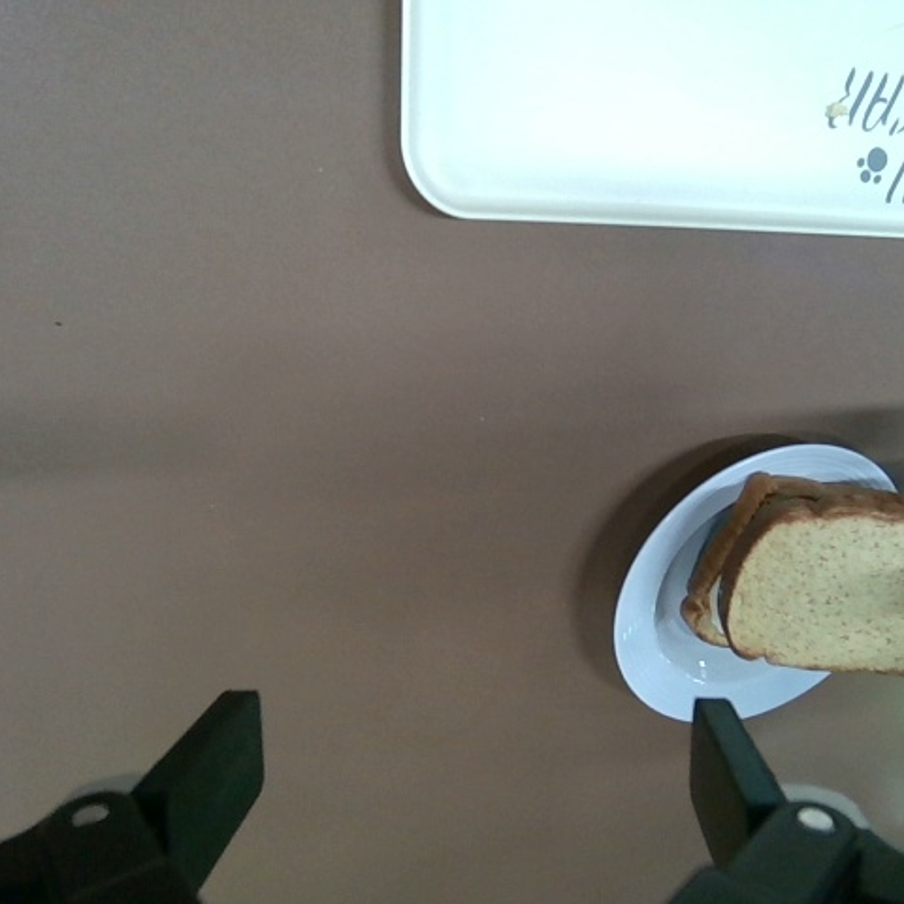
<question>If only the right half of the picture were kept, would the part of the plate @ (x=842, y=117) be cropped out? Answer in JSON.</question>
<answer>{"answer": "no"}</answer>
<question>Trimming one side off the image so that the plate @ (x=842, y=117) stays in, which side goes, the right or left? Answer in JSON.</question>
<answer>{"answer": "left"}</answer>
